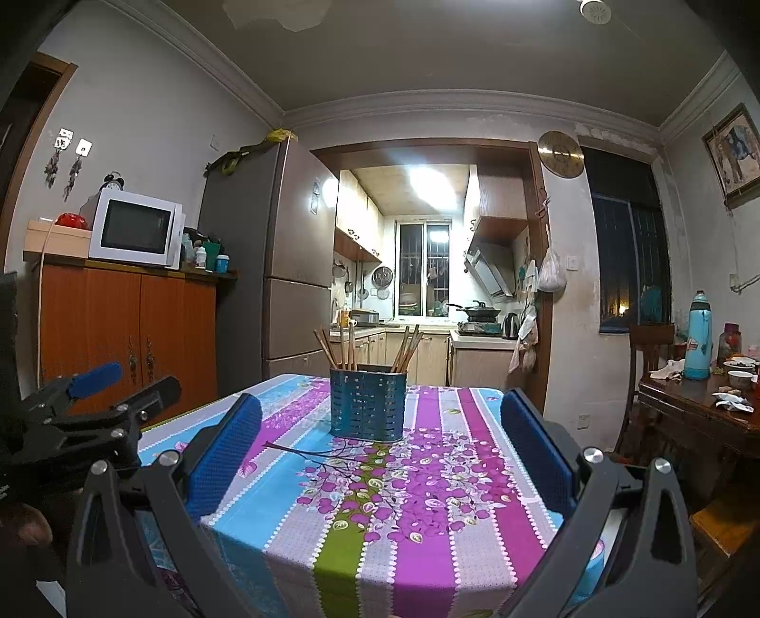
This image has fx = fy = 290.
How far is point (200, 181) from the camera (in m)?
1.305
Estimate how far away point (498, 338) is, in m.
2.104
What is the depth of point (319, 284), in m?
1.529
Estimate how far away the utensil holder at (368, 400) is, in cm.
55.2
